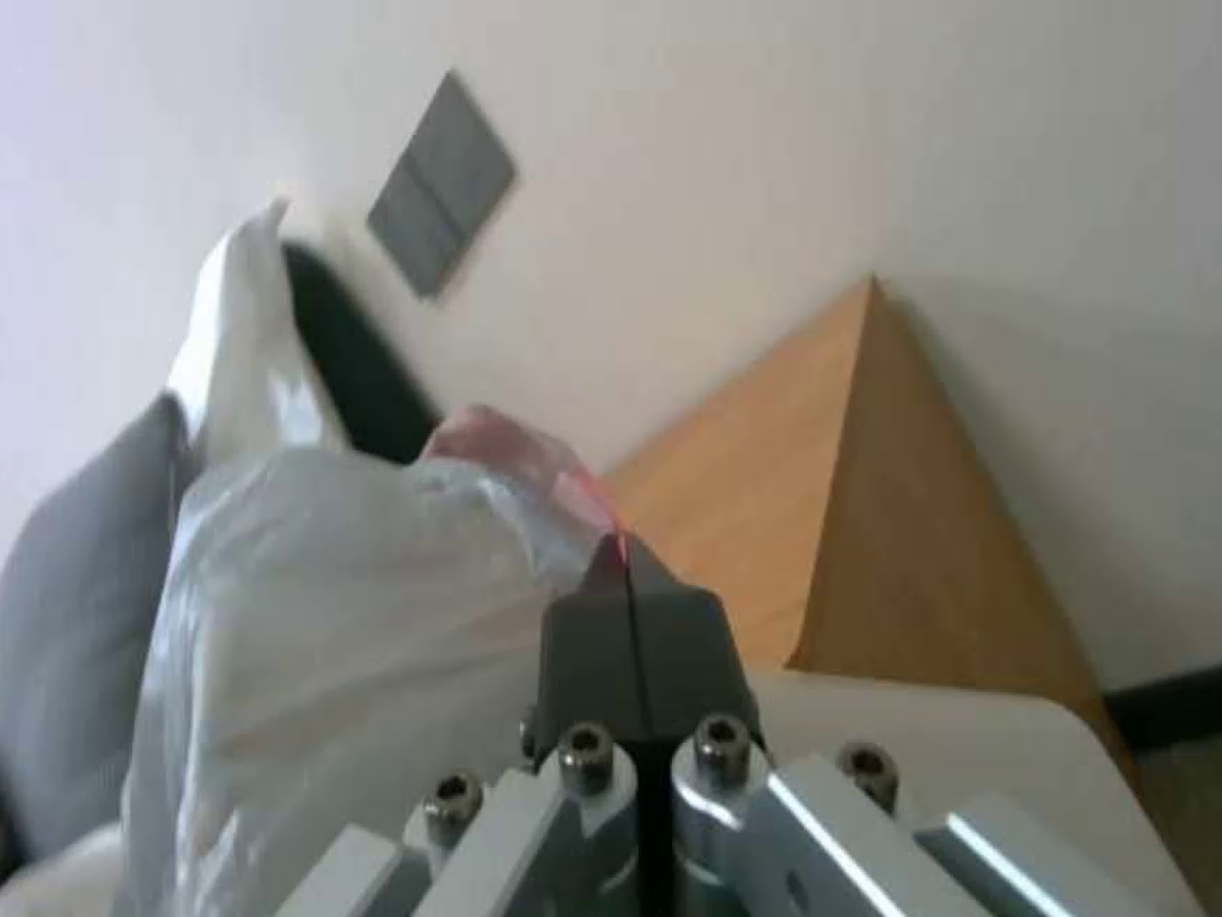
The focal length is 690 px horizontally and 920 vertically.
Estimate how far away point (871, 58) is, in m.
0.496
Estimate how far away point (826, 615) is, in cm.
34.3
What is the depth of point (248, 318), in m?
0.731
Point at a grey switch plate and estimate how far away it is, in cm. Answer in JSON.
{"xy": [456, 170], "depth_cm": 67.3}
